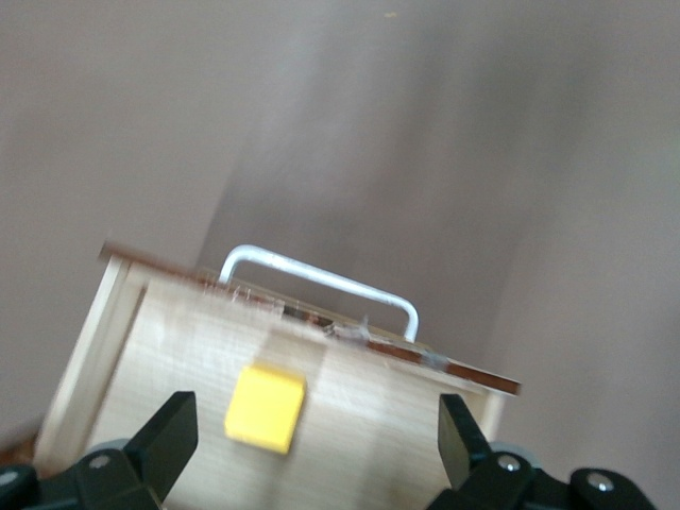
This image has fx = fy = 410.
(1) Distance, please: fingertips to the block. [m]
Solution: Approximately 0.164 metres.
